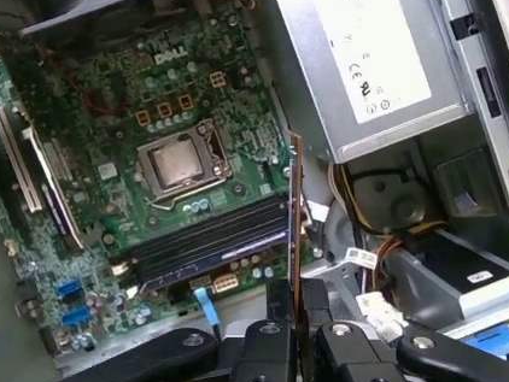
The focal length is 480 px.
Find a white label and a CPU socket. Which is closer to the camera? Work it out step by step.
White label: at (358, 4), depth ≈ 24.9 cm
CPU socket: at (185, 163), depth ≈ 38.7 cm
Compare the depths: 24.9 < 38.7
Closer: white label
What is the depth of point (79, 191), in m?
0.344
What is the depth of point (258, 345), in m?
0.111
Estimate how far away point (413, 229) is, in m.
0.377
